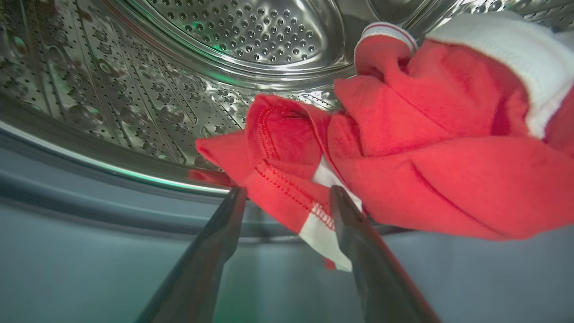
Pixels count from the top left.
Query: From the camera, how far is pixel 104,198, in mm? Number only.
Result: 125
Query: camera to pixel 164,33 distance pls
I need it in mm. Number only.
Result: 310
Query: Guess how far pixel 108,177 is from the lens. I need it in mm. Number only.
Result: 132
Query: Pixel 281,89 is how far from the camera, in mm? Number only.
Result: 358
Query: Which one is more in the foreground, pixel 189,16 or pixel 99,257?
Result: pixel 99,257
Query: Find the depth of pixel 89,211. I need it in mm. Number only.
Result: 116
